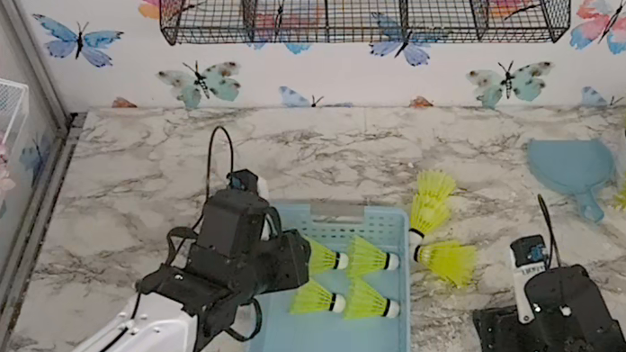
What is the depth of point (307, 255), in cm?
86.0
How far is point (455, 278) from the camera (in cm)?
99.6
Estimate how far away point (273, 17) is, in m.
1.12
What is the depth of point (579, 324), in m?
0.63
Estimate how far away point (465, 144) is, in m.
1.20
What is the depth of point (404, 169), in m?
1.16
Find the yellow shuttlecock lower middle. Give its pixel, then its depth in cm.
(362, 301), 95.8 cm
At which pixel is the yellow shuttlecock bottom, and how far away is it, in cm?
(363, 258), 100.5 cm
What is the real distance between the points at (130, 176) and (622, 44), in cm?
86.9
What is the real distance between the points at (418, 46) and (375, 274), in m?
0.40
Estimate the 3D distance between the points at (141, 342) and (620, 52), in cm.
95.8
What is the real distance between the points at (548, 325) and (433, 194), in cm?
44.6
